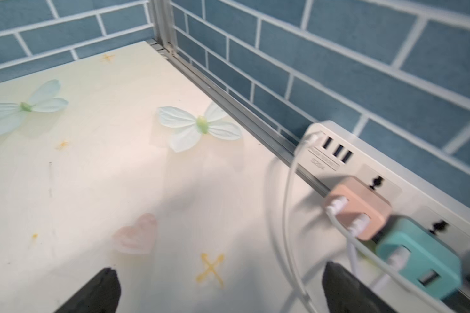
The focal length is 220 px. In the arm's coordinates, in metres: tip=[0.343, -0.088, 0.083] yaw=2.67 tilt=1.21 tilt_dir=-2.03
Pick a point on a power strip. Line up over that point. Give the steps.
Power strip: pixel (341, 156)
Spot straight below the gripper: (218, 308)
Offset right in the image ~ 0.123 m
Offset up in the image ~ 0.118 m
Image right, in the arm's axes = (cos(yaw), sin(yaw)) = (cos(2.67), sin(2.67)) = (-0.891, 0.454)
Image up, in the arm's axes = (-sin(yaw), cos(yaw)) = (-0.454, -0.891)
Move = offset right * image right + offset up * image up = 0.123 * (-0.891, 0.454) + 0.118 * (-0.454, -0.891) = (-0.163, -0.049) m
Target = tip + move = (0.343, -0.088) + (-0.163, -0.049) = (0.180, -0.137) m
Distance to move = sqrt((-0.163)**2 + (-0.049)**2) = 0.170 m
Lined up before the move (within 0.02 m)? 0.170 >= 0.02, so no
